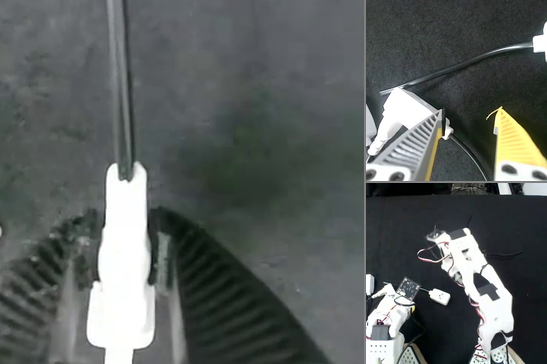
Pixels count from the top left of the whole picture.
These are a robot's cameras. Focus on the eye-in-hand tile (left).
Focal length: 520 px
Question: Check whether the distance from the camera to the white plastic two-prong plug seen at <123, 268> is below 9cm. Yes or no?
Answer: no

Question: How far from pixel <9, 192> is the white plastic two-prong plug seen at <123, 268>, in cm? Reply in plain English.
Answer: Taking depth into account, the white plastic two-prong plug seen at <123, 268> and pixel <9, 192> are 5.4cm apart.

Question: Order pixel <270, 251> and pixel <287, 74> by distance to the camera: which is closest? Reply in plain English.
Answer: Between pixel <270, 251> and pixel <287, 74>, the one closer to the camera is pixel <287, 74>.

